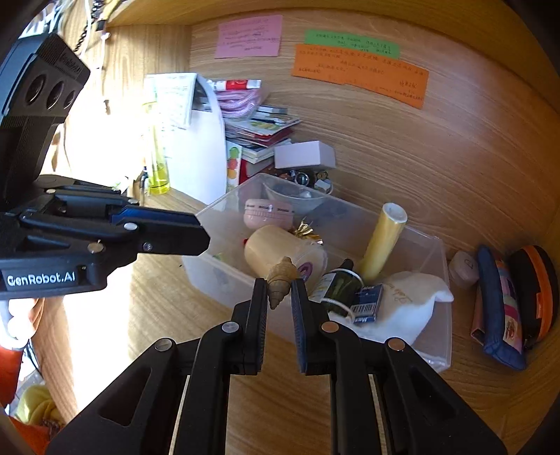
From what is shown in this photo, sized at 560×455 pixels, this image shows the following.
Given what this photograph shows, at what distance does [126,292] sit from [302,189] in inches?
9.80

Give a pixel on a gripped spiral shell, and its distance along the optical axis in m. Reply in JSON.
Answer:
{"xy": [281, 280], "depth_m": 0.124}

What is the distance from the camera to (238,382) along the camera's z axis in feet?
0.494

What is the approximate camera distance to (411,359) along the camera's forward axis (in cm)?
5.5

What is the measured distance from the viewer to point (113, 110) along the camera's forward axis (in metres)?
0.267

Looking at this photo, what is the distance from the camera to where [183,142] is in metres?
0.317

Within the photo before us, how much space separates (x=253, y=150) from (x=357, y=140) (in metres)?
0.156

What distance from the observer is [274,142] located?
290 millimetres

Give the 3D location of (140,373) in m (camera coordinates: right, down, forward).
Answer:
(-0.045, 0.047, 0.049)

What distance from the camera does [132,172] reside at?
363 mm

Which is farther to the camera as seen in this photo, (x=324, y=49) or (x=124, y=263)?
(x=324, y=49)

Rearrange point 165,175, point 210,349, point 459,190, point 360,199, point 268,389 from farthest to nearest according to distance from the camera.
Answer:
point 165,175 → point 360,199 → point 459,190 → point 268,389 → point 210,349

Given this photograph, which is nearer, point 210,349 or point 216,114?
point 210,349

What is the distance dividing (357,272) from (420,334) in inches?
3.71

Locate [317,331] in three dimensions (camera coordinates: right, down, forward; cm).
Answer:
(1.6, 3.9, 7.6)

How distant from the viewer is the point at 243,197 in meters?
0.274

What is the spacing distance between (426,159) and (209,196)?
342 mm

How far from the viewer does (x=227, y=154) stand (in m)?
0.291
